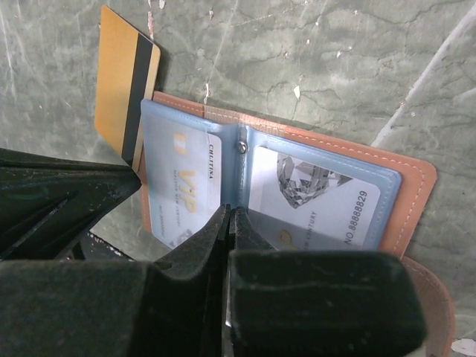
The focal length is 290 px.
Query: Should someone who says the gold credit card at 129,57 appears left of the gripper in the wrist camera view be corrected?
Result: No
Query: To slide the card holder at 311,197 to the nearest side edge of the photo, which way should it move, left or right?
Result: Right
